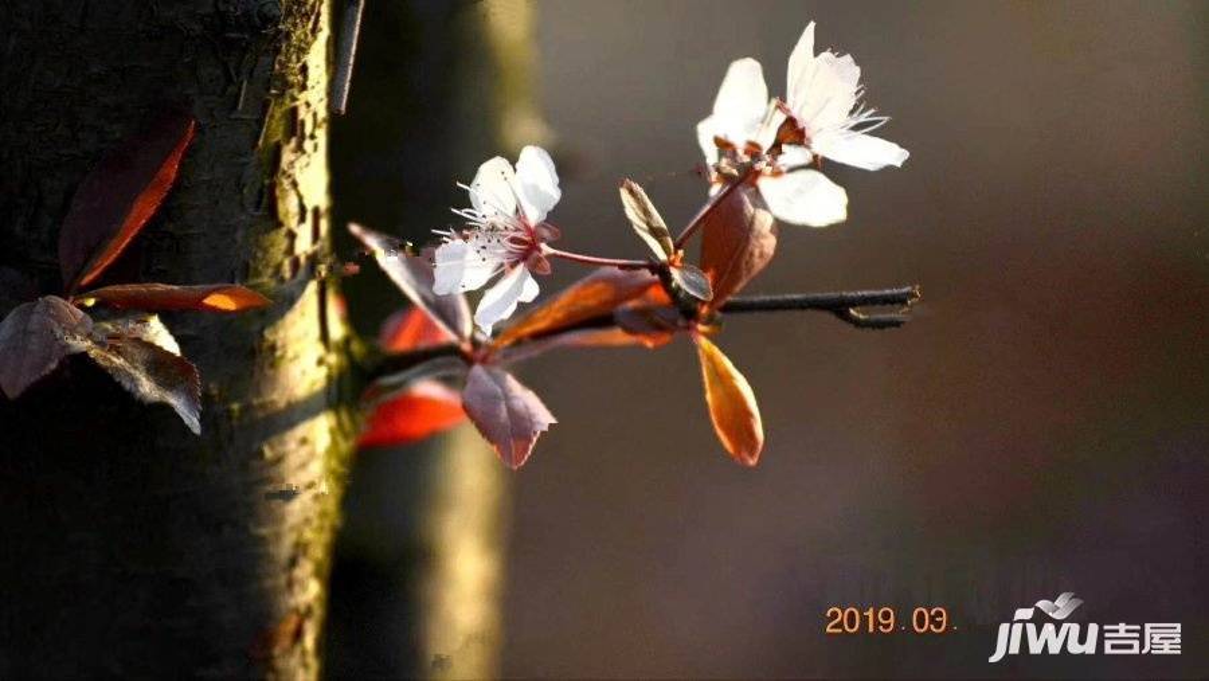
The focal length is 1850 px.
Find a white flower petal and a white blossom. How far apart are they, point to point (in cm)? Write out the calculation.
White flower petal: pixel (821, 85), depth ≈ 22.1 cm
White blossom: pixel (797, 132), depth ≈ 22.5 cm
Gap in the image plane ≈ 0.6 cm
Depth gap = 22.5 − 22.1 = 0.4 cm
Distance = √(gap in the image plane² + depth gap²) = √(0.6² + 0.4²) = 0.7 cm
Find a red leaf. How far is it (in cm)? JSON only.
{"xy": [176, 297], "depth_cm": 21.9}
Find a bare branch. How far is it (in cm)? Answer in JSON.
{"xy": [734, 306], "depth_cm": 22.9}
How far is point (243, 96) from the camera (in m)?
0.226
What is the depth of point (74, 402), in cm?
23.2
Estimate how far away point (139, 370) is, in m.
0.213
